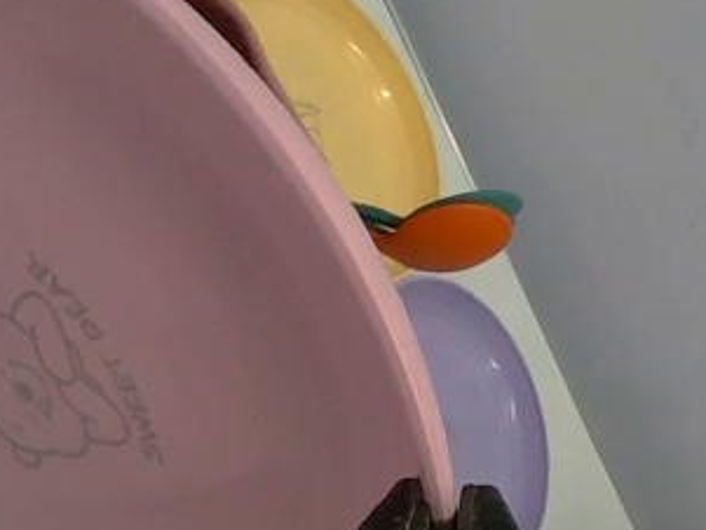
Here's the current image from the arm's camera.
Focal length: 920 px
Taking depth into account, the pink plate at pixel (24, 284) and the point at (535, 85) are 60.5 centimetres apart.
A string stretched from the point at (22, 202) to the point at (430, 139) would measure 48.2 centimetres.
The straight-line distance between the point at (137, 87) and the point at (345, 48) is 49.7 centimetres.
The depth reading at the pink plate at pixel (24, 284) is 17.3 centimetres.
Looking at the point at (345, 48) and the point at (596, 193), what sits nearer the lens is the point at (345, 48).
